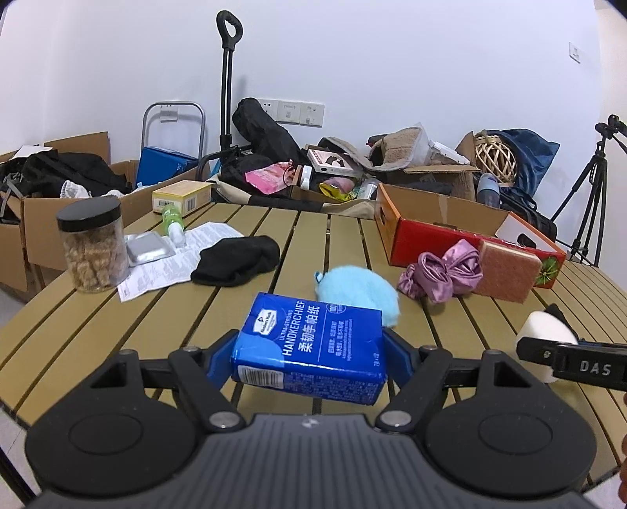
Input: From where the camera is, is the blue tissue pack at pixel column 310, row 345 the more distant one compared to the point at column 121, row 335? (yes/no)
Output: no
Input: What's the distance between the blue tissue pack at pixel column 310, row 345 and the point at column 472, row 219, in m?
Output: 0.593 metres or so.
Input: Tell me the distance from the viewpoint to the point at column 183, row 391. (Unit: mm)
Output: About 71 millimetres.
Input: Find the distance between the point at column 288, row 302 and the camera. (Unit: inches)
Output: Roughly 6.2 inches.
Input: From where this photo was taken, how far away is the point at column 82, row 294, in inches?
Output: Its depth is about 10.4 inches.
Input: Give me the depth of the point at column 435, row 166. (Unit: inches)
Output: I'd say 27.1 inches.
